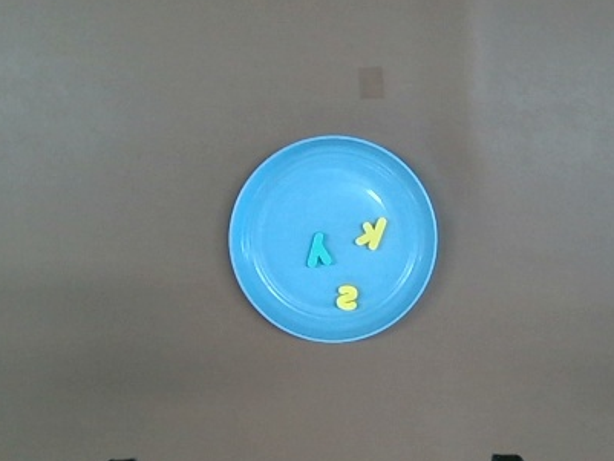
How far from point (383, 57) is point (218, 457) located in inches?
17.11

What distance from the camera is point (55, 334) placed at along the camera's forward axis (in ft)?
2.00

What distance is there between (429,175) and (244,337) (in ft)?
0.81

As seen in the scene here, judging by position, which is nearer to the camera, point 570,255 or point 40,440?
point 570,255

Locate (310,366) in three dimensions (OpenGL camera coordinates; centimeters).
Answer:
(0.4, -13.8, -60.0)

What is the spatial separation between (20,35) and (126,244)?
0.22 meters

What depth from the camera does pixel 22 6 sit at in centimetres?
58.6

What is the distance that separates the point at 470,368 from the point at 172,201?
343 millimetres

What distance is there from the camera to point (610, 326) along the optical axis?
58.3 cm

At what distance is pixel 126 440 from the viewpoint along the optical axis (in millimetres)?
614

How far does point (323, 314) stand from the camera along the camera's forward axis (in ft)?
1.93

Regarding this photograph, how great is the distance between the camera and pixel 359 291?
586mm

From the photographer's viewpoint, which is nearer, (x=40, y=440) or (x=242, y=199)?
(x=242, y=199)

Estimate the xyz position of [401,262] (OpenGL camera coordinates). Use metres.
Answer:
(0.095, -0.032, -0.582)

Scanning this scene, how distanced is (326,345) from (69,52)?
0.38 metres

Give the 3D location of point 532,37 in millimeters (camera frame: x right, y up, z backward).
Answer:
(220, 188, -565)

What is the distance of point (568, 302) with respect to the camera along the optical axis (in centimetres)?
58.3

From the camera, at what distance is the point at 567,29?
0.56 metres

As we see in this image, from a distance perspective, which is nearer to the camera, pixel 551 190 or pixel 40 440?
pixel 551 190

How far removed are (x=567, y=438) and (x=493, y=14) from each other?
0.44 meters

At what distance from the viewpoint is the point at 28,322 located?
609mm
